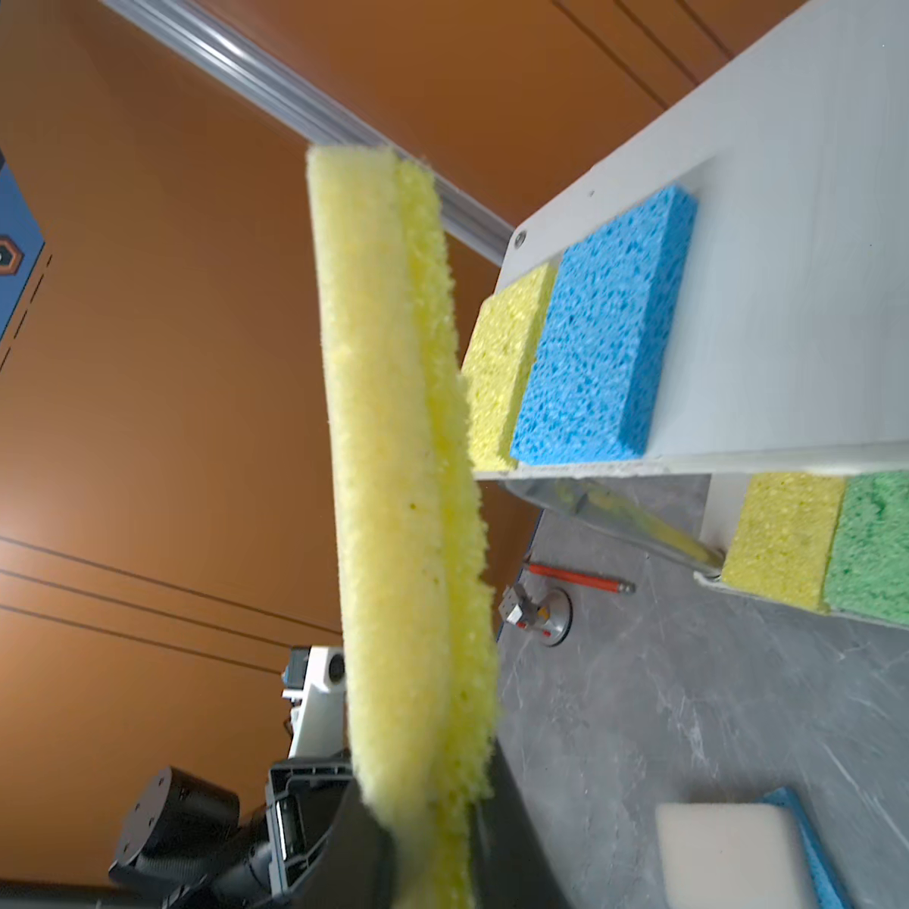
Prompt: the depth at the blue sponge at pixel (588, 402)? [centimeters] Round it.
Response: 23 cm

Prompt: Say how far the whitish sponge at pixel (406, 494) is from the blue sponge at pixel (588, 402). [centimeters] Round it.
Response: 18 cm

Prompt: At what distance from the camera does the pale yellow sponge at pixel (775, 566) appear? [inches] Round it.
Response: 16 in

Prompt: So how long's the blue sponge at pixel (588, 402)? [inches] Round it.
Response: 5 in

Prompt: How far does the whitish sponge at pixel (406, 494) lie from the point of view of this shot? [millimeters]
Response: 71 mm

